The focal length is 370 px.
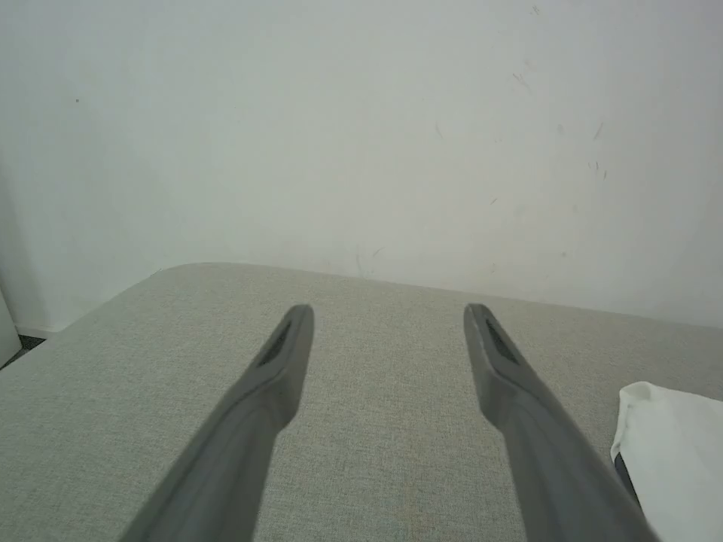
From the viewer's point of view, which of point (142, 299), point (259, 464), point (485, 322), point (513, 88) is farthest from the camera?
point (513, 88)

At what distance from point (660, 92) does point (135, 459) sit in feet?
2.605

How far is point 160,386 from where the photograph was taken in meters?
0.331

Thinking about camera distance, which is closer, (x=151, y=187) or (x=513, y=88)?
(x=513, y=88)

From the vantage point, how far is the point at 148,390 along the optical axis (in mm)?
327

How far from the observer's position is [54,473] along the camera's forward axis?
0.260 metres

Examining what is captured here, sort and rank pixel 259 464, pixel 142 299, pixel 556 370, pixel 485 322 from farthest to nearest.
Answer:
pixel 142 299
pixel 556 370
pixel 485 322
pixel 259 464

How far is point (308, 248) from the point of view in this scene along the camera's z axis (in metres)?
0.725

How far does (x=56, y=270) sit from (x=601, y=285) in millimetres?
1115

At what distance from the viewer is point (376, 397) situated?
0.320 m

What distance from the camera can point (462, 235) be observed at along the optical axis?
67.1 cm

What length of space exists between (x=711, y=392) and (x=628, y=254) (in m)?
0.367

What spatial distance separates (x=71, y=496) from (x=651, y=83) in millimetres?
821

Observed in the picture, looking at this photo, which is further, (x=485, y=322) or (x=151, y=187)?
(x=151, y=187)

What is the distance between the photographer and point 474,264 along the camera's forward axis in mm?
689

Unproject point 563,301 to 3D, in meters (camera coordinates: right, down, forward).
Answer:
(0.394, 0.061, 0.691)

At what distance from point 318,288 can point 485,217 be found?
0.332 metres

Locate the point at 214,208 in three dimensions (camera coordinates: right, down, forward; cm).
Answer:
(-27.4, -11.6, 71.9)

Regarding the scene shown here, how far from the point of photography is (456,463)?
0.872 feet

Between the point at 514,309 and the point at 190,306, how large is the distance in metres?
0.402

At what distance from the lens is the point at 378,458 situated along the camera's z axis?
269mm

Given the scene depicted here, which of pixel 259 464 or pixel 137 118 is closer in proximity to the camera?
pixel 259 464

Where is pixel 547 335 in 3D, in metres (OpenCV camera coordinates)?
(0.219, 0.077, 0.419)
